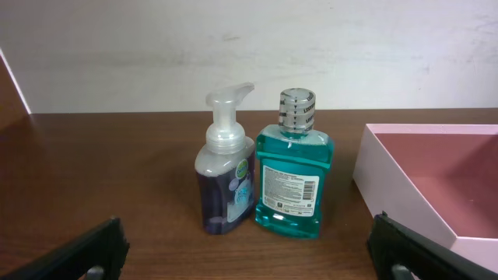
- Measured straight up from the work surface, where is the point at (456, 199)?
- Around 0.0 centimeters
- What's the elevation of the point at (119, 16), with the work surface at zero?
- Around 21.9 centimeters
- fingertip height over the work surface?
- Around 17.4 centimeters
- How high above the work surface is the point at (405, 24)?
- Around 19.5 centimeters
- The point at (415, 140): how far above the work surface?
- Around 6.9 centimeters
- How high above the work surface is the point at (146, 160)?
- Around 0.0 centimeters
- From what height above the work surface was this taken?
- Around 25.0 centimeters
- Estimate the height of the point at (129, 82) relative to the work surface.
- Around 7.5 centimeters
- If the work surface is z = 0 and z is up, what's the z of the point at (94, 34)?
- Around 18.5 centimeters
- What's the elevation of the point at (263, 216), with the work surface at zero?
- Around 2.4 centimeters
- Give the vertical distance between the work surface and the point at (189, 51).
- Around 14.4 centimeters
